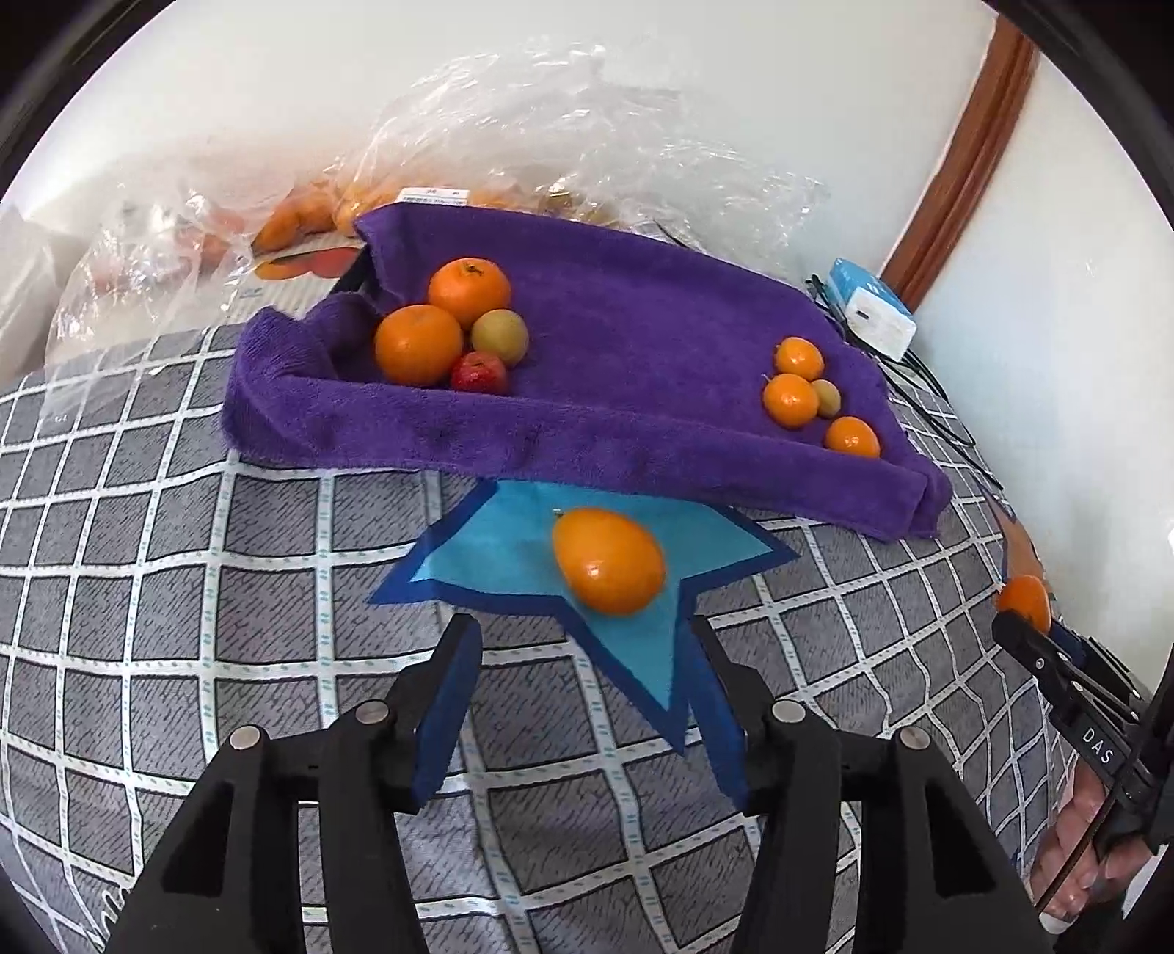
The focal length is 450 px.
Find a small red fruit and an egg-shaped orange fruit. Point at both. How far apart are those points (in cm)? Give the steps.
Small red fruit: pixel (478, 372), depth ≈ 17.5 cm
Egg-shaped orange fruit: pixel (609, 561), depth ≈ 14.0 cm
Gap across the image ≈ 8.8 cm
Depth gap = 17.5 - 14.0 = 3.5 cm
Straight-line distance = √(gap across the image² + depth gap²) = √(8.8² + 3.5²) = 9.5 cm
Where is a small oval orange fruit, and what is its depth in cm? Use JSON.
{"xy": [417, 339], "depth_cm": 16.8}
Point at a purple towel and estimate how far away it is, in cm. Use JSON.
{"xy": [637, 385], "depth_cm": 22.4}
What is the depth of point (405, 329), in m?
0.167
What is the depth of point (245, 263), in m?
0.157
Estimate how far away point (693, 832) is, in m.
0.112
